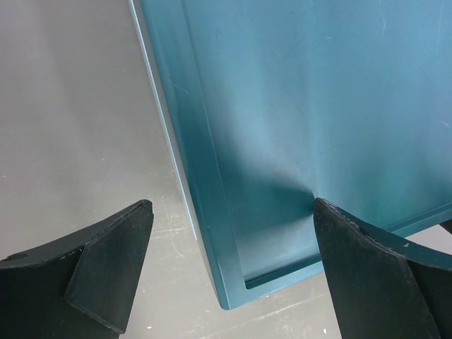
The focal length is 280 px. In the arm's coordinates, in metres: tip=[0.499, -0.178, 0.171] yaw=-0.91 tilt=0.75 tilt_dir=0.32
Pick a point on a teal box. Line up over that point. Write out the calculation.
Teal box: pixel (296, 141)
Spot straight below the gripper: (231, 205)
Offset right in the picture ≈ 0.033 m
Offset up in the picture ≈ 0.034 m
Picture right, in the arm's axes = (cos(yaw), sin(yaw)) = (cos(-0.91), sin(-0.91)) = (0.614, -0.790)
Picture up, in the arm's axes = (-sin(yaw), cos(yaw)) = (0.790, 0.614)
Move = offset right * picture right + offset up * picture up = 0.033 * (0.614, -0.790) + 0.034 * (0.790, 0.614) = (0.047, -0.005) m
Goal = tip + move = (0.499, -0.178) + (0.047, -0.005) = (0.546, -0.183) m
Distance to move = sqrt(0.047^2 + (-0.005)^2) = 0.047 m
Lined up before the move (within 0.02 m)? 0.047 >= 0.02, so no
